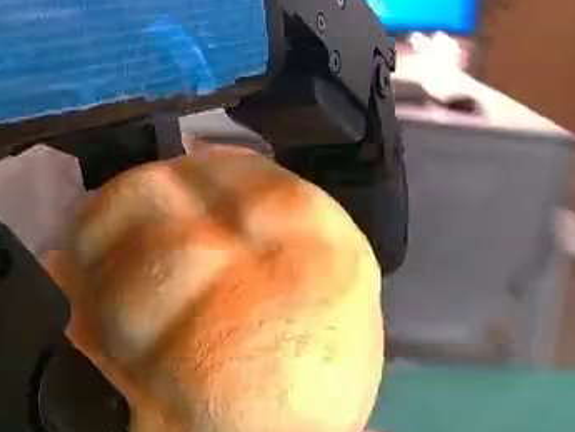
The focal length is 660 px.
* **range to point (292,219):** 0.117 meters.
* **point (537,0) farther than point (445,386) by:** 2.994 meters.
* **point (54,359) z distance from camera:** 0.096 meters.
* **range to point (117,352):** 0.117 meters.
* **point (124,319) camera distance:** 0.117 meters.
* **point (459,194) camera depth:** 0.951 meters.
